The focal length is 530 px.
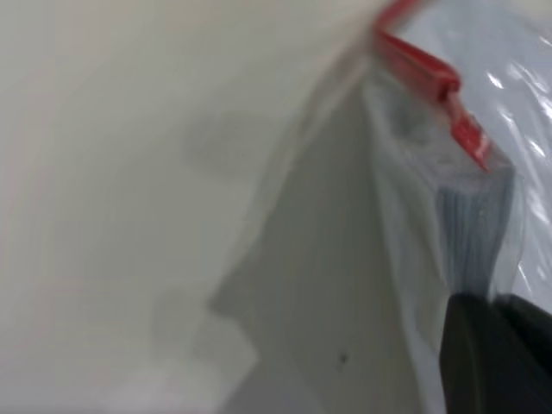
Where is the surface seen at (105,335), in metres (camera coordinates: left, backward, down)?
(0.068, -0.204, 0.047)

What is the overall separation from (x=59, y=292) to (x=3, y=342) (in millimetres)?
26

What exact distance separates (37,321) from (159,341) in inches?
1.79

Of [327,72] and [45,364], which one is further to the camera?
[327,72]

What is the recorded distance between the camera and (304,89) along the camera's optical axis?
0.925ft

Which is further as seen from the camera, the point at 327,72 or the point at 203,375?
the point at 327,72

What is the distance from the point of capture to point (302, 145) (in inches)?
10.49

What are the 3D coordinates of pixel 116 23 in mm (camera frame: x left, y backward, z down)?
(80, -259, -92)

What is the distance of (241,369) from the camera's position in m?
0.212

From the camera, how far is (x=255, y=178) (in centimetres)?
24.9

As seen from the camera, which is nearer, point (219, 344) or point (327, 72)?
point (219, 344)

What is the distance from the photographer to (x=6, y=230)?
207mm

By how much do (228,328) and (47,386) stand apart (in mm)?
69

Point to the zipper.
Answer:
(422, 65)

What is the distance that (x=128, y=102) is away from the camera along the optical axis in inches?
9.62

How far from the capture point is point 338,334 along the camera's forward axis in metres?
0.232

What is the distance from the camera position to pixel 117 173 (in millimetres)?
230

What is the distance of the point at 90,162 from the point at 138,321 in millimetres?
72
